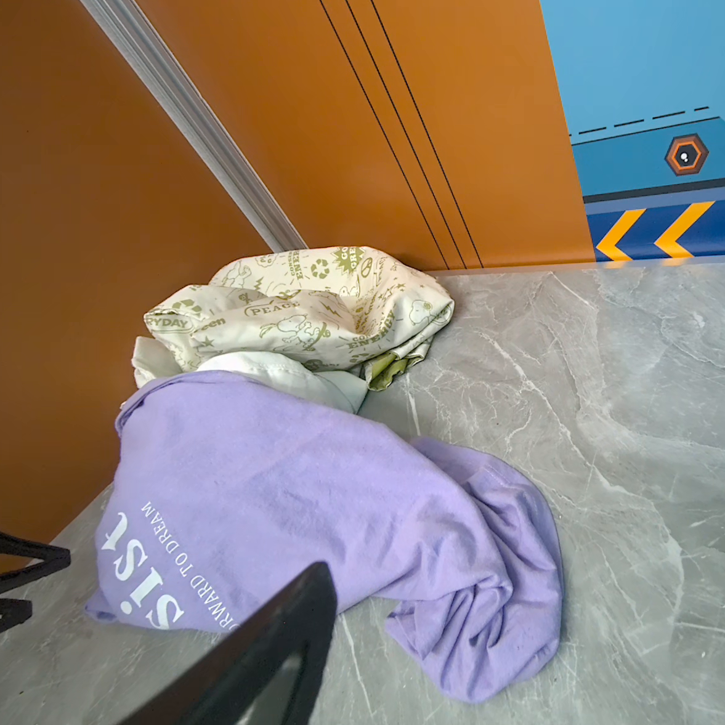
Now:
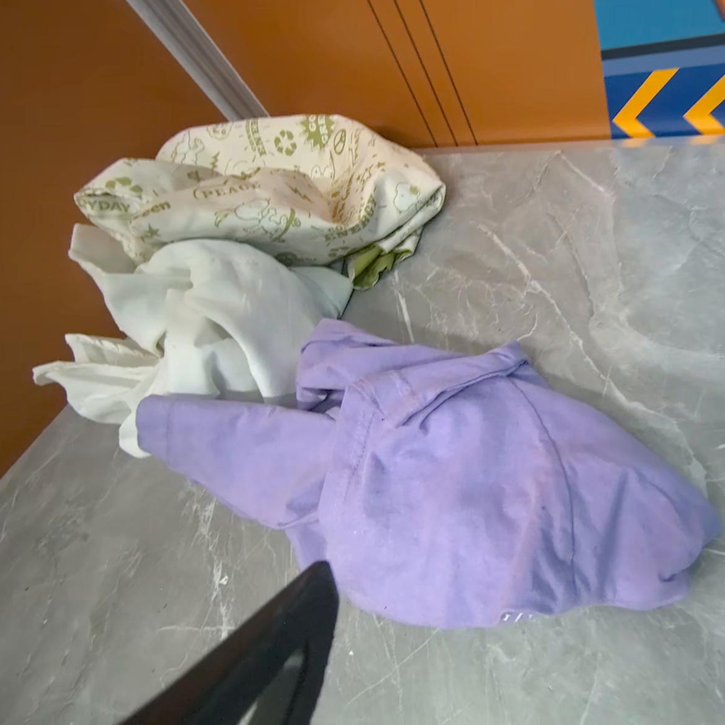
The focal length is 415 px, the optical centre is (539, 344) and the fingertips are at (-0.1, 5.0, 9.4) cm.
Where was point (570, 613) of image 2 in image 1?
[557, 694]
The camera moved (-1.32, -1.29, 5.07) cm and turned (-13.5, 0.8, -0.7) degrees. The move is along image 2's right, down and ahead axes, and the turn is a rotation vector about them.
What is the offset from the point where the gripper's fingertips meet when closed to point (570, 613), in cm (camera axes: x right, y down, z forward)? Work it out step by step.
In image 1: (557, 694)
Lens distortion: small
Corrected for the turn = (557, 694) rotated by (13.5, -0.8, 0.7) degrees = (546, 552)
Disparity in y = 552 - 613 = -61 px
Pixels from centre = 552 - 344 = 208 px
Depth = (focal length × move down - pixels from centre × move ahead) / disparity = (415 × (-1.29) - 208 × 5.07) / (-61) = (-535.35 - 1054.56) / (-61) = -1589.91 / (-61) = 26.1 cm
Right of the camera ≈ 1.9 cm
Down from the camera ≈ 15.9 cm
From the fingertips = (right, down, depth) - fingertips = (1.9, 15.9, 26.1) - (-0.1, 5.0, 9.4) = (2.0, 10.9, 16.7) cm
Is that point where the fingertips would close? no
